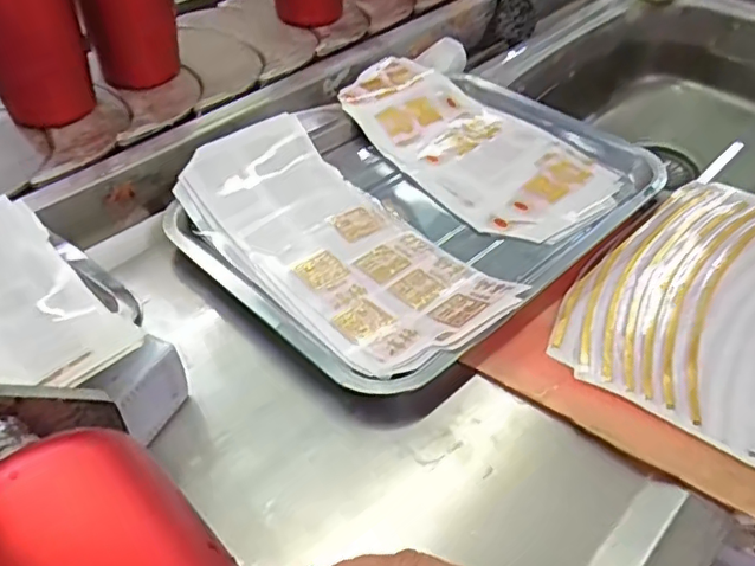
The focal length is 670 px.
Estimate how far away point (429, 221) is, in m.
0.538
